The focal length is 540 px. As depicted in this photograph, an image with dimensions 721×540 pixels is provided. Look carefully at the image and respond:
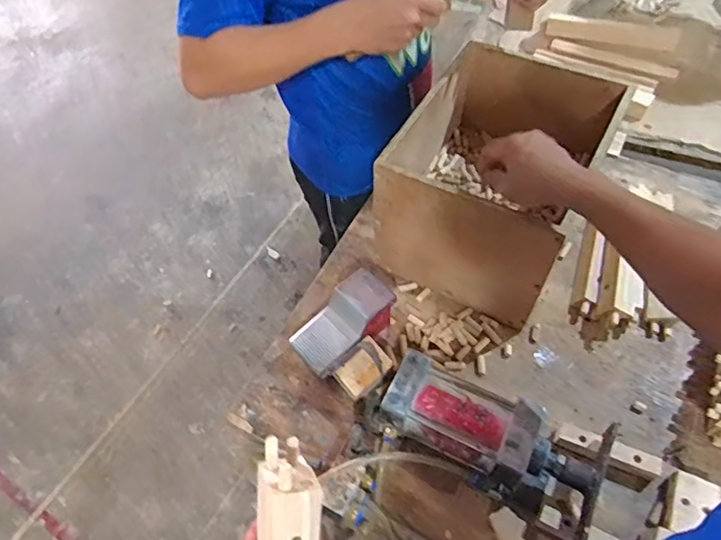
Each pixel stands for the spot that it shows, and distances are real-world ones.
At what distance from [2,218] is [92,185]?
0.379m

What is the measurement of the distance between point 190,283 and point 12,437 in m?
0.718

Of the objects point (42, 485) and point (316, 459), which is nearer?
point (316, 459)

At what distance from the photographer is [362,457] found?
693 mm

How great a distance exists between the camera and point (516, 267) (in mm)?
720

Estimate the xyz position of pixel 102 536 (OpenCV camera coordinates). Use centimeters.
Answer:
(-70.2, 72.5, 142.9)

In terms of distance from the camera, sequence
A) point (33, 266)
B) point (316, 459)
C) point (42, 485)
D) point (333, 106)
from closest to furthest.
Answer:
point (316, 459) < point (333, 106) < point (42, 485) < point (33, 266)

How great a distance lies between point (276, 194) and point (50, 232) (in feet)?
2.979

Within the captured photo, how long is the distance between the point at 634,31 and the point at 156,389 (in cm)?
159.3

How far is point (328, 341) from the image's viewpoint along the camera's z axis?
0.774 meters

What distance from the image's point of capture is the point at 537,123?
3.064ft

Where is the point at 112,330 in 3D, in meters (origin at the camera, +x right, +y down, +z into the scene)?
(-0.854, 0.210, 1.808)

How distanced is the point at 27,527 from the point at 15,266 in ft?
3.198

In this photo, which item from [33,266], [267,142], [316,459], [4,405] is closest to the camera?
[316,459]

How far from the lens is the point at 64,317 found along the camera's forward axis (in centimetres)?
183.2

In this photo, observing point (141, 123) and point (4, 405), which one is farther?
point (141, 123)

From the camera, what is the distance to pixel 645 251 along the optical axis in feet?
1.797

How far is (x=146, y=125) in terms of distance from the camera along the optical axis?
2.378 m

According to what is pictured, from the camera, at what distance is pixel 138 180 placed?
219.0 cm

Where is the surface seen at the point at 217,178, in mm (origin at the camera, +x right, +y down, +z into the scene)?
(-591, -376, 2191)

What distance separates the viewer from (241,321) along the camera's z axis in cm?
177.0

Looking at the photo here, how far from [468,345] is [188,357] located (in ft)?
3.854

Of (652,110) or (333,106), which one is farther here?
(652,110)
